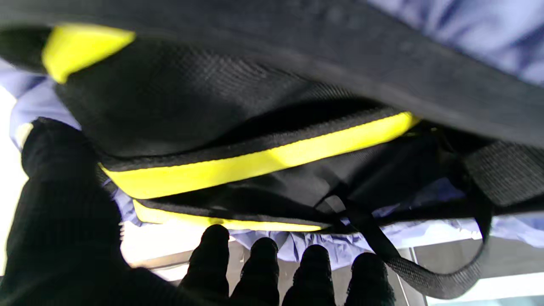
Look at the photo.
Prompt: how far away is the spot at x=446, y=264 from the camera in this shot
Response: Somewhere near 391mm.

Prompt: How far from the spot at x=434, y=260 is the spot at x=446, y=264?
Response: ~17mm

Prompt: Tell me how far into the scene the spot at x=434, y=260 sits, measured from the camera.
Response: It's about 400mm away.

